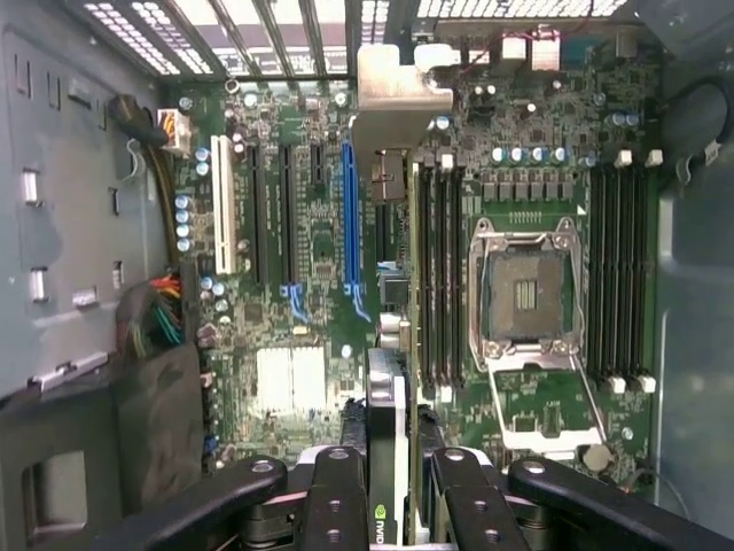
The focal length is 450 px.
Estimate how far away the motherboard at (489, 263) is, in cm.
30.0
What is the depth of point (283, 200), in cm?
28.8
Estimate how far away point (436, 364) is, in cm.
30.3
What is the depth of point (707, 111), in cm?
25.8
